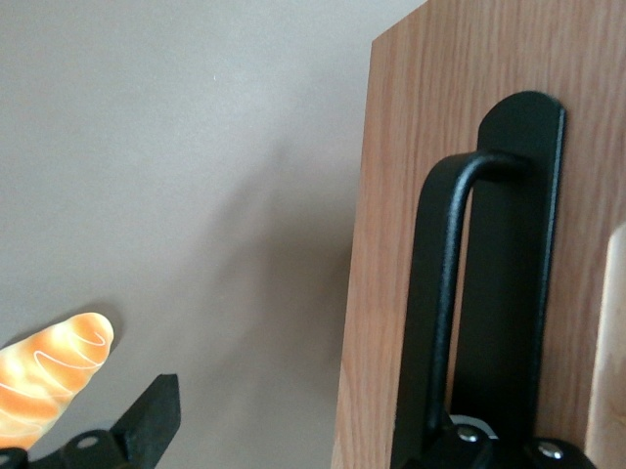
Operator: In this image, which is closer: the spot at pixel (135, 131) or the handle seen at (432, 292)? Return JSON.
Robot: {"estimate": "handle seen at (432, 292)"}
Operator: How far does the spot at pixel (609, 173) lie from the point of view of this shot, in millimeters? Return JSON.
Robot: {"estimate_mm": 99}
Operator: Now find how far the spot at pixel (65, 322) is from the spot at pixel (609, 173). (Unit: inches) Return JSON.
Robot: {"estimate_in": 13.3}
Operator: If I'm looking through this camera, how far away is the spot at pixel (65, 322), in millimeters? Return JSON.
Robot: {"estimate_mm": 288}
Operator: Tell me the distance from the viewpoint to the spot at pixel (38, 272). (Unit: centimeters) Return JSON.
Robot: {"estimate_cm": 28.4}
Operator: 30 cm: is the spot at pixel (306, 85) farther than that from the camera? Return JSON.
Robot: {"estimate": true}
